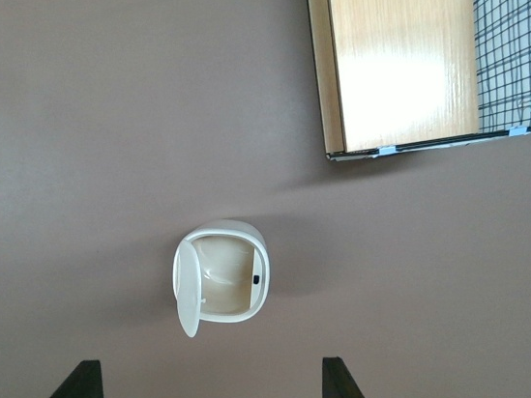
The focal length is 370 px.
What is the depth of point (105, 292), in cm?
67.3
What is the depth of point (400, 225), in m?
0.612
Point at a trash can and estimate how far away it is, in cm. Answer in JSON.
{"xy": [222, 273], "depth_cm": 61.0}
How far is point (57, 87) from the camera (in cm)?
61.1
